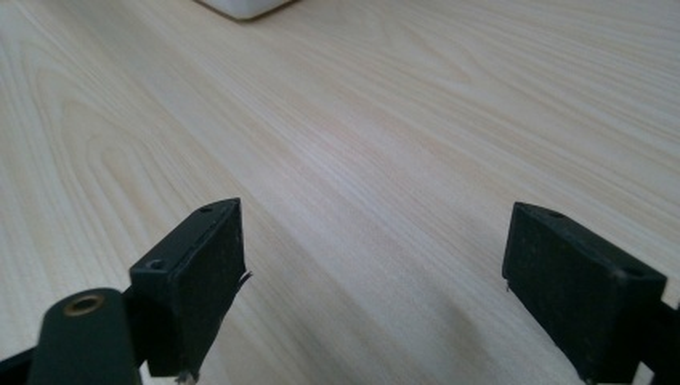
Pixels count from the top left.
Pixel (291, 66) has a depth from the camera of 20 cm.
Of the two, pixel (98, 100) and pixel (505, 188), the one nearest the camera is pixel (505, 188).
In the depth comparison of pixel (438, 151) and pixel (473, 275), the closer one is pixel (473, 275).
